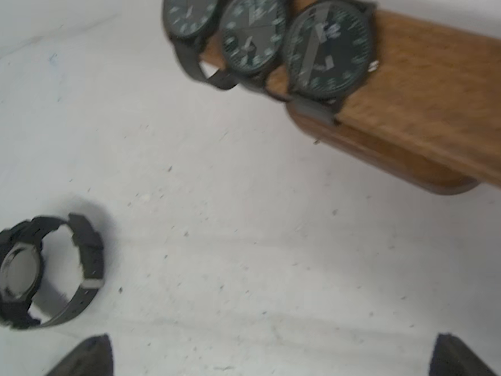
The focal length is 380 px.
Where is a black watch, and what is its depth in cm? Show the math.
Location: (329, 51)
Opposite edges: (283, 47), (374, 70)
Size in the image = sqrt((374 - 283)**2 + (70 - 47)**2) = 94 px
Actual size ~ 3.5 cm
Distance = focal length * actual size / size in the image = 380 * 3.5 / 94 = 14.1 cm
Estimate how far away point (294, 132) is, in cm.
20.4
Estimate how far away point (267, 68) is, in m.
0.15
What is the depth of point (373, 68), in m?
0.14
